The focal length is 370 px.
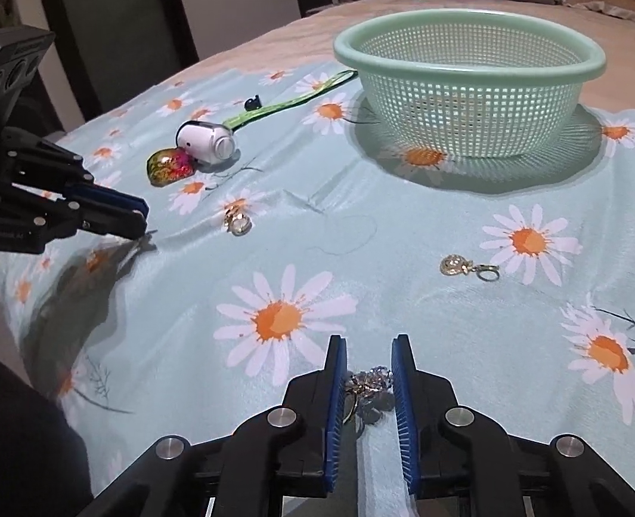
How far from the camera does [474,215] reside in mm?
192

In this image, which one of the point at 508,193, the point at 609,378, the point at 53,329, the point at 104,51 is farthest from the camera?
the point at 104,51

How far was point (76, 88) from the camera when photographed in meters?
1.31

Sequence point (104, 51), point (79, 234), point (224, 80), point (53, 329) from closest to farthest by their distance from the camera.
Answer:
point (53, 329), point (79, 234), point (224, 80), point (104, 51)

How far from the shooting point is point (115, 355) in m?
0.18

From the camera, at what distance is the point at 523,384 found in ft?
0.38

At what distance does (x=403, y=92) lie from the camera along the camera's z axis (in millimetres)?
197

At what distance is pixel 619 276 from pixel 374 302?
0.13m

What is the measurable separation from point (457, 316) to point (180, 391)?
0.418 feet

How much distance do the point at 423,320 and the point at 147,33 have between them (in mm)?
1966

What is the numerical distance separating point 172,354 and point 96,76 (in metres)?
1.80

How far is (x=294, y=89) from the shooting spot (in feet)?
1.24

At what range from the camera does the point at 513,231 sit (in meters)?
0.18

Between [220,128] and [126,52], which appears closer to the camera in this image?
[220,128]

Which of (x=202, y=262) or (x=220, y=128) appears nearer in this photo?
(x=202, y=262)

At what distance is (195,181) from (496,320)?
24.9 cm

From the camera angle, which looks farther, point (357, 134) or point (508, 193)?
point (357, 134)

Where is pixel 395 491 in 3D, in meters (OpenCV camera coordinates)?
(0.023, 0.077, 0.102)

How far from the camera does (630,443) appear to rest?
83 millimetres

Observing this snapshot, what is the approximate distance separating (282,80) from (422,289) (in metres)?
0.37

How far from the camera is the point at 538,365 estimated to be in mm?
120

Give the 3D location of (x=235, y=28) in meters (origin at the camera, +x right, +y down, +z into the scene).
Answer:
(-0.515, -1.315, 1.796)

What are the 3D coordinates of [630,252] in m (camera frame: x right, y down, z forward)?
(0.163, -0.003, 0.141)
